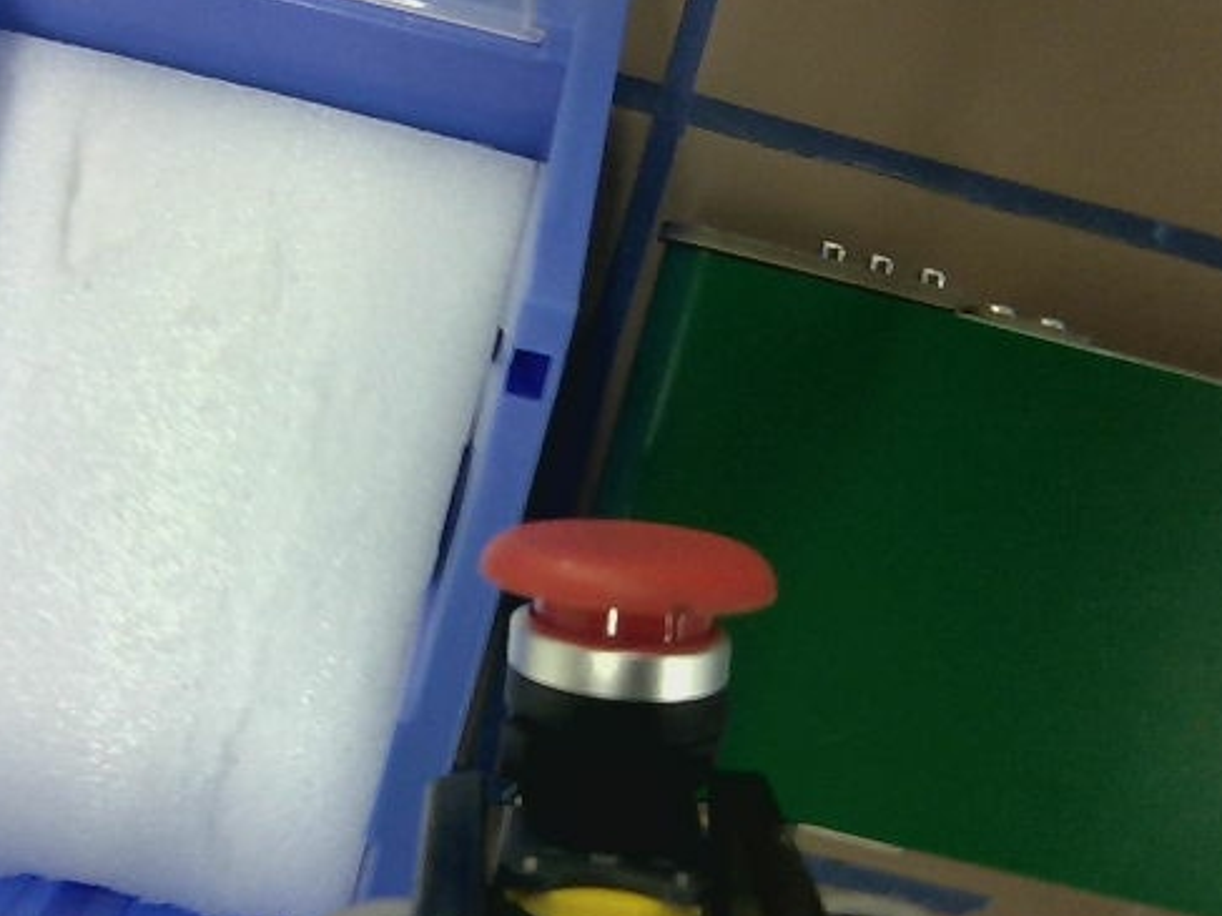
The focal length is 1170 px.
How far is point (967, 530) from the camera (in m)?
0.337
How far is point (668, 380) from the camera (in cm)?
33.0
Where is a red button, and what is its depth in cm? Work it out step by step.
Location: (638, 585)
Edges: (489, 577), (775, 592)
Size in the image = sqrt((775 - 489)**2 + (592 - 577)**2) = 286 px
True size ~ 3.7 cm
Depth = focal length * true size / size in the image = 1170 * 3.7 / 286 = 15.1 cm
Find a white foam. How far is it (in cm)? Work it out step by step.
Location: (214, 297)
Edges: (74, 876), (258, 94)
Size in the image = sqrt((258 - 74)**2 + (876 - 94)**2) = 803 px
True size ~ 25.8 cm
Depth = focal length * true size / size in the image = 1170 * 25.8 / 803 = 37.6 cm
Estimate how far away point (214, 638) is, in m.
0.375
